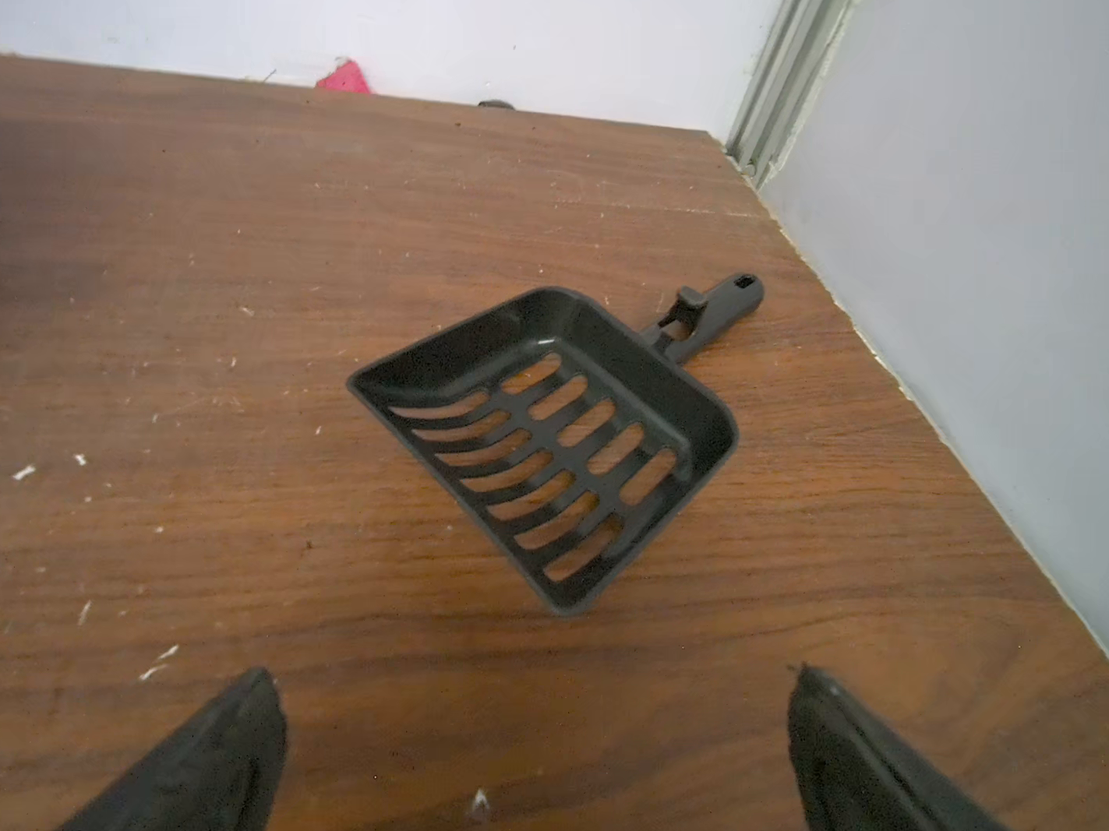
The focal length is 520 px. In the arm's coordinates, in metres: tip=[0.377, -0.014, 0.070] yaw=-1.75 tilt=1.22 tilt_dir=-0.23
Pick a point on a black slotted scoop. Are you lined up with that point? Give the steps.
Black slotted scoop: pixel (555, 451)
Where the gripper would land if lowered straight down: (498, 773)
Error right in the picture ~ 0.016 m
Error up in the picture ~ 0.096 m
Picture right, in the arm's axes = (cos(yaw), sin(yaw)) = (cos(-1.75), sin(-1.75)) = (-0.178, -0.984)
Picture up, in the arm's axes = (-sin(yaw), cos(yaw)) = (0.984, -0.178)
Move = error right * picture right + error up * picture up = 0.016 * (-0.178, -0.984) + 0.096 * (0.984, -0.178) = (0.092, -0.033) m
Goal = tip + move = (0.377, -0.014) + (0.092, -0.033) = (0.469, -0.047) m
Length of the move = sqrt(0.092**2 + (-0.033)**2) = 0.098 m
Lined up (within 0.02 m)? 0.098 >= 0.02, so no
